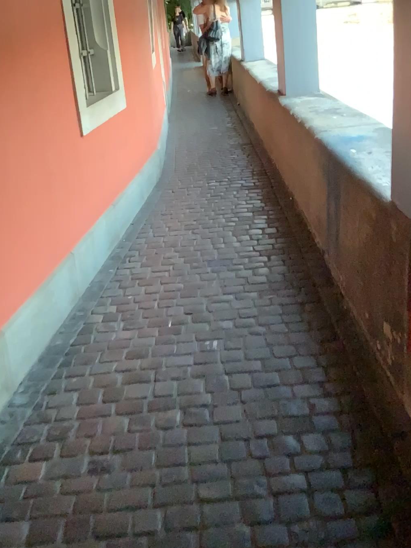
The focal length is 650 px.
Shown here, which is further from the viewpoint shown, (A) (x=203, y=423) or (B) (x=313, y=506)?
(A) (x=203, y=423)

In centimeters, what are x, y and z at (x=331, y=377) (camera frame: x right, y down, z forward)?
(46, 38, 242)

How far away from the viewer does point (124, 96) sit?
14.1ft

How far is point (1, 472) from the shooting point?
211 cm

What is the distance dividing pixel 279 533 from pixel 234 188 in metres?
3.34

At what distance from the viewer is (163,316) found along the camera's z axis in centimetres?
303

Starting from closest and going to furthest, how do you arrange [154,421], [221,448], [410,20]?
[410,20] < [221,448] < [154,421]

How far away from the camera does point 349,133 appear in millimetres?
3243

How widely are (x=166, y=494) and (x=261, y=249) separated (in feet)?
6.43

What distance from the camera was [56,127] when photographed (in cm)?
307

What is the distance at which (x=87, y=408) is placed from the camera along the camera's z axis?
7.83ft

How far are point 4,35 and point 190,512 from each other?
6.17 feet

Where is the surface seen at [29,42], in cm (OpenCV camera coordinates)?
(-77, -100, 274)

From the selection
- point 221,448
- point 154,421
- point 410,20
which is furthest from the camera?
point 154,421

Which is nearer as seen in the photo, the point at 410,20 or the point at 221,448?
the point at 410,20

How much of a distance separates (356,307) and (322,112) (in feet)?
5.80

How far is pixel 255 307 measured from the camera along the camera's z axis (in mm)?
3023

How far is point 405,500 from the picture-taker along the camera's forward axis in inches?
72.1

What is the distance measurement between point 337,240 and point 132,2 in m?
2.70

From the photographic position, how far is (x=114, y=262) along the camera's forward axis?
12.3 ft

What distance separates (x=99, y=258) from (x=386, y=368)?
1.89 metres

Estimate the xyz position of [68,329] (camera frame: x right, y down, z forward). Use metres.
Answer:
(-0.63, 0.25, 3.00)
